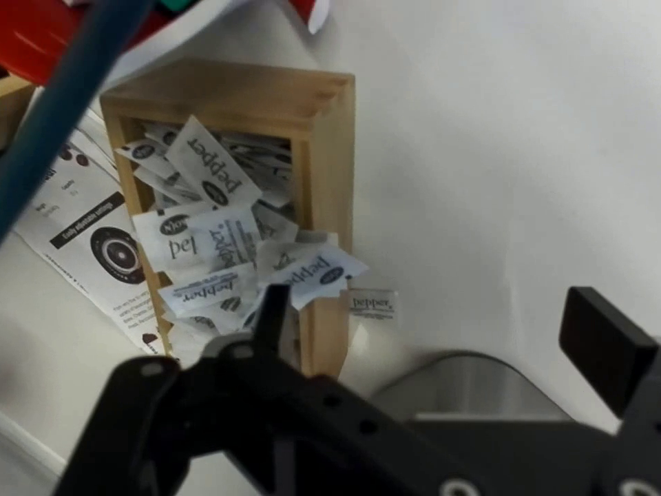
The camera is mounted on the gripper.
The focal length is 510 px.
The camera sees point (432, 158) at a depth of 23.6 cm.
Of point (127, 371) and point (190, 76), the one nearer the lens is point (127, 371).
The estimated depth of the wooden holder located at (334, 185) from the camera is 22.2 cm.
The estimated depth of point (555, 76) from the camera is 20.2 cm.
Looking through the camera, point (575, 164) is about 21.8 cm away.
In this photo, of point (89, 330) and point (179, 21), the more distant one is point (89, 330).
